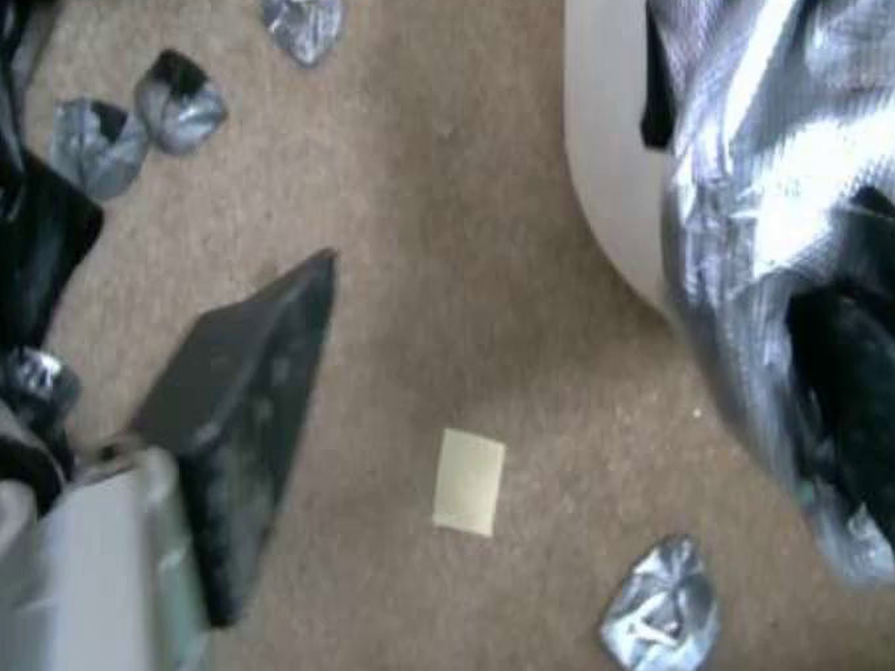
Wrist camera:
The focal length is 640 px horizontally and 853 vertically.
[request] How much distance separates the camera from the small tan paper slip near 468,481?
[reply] 355 millimeters or so.
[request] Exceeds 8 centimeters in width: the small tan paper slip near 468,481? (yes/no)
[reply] no
